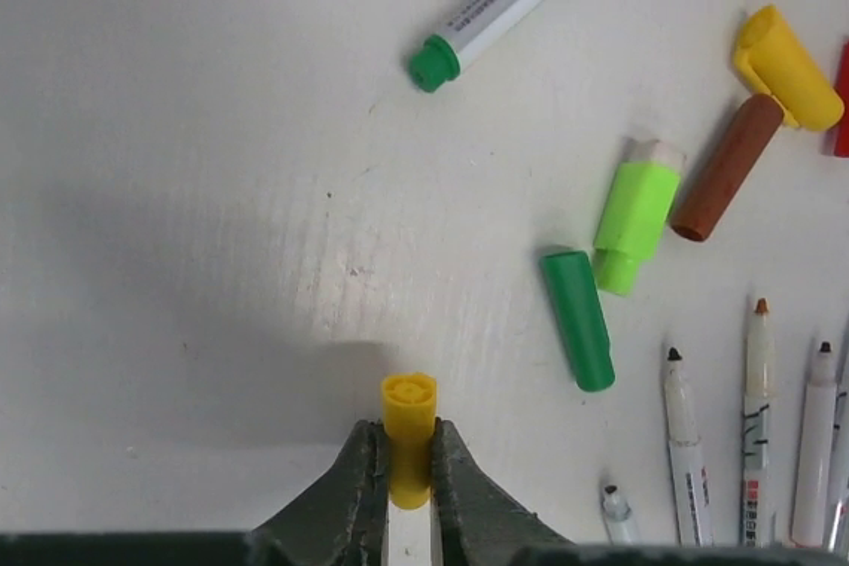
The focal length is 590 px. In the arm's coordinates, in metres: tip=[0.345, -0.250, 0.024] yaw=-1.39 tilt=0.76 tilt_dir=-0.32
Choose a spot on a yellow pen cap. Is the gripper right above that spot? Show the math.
Yellow pen cap: pixel (775, 63)
Where the gripper would land: (405, 427)
Offset right in the image ~ 0.105 m
Offset up in the image ~ 0.096 m
Image right, in the arm's axes = (cos(yaw), sin(yaw)) = (cos(-1.39), sin(-1.39)) = (0.180, -0.984)
Image up, in the arm's axes = (-sin(yaw), cos(yaw)) = (0.984, 0.180)
Move = offset right * image right + offset up * image up = 0.105 * (0.180, -0.984) + 0.096 * (0.984, 0.180) = (0.113, -0.086) m
New position = tip + move = (0.345, -0.250) + (0.113, -0.086) = (0.458, -0.336) m
Distance to move = sqrt(0.113**2 + (-0.086)**2) = 0.142 m
Lined up (within 0.02 m)? 0.142 >= 0.02, so no
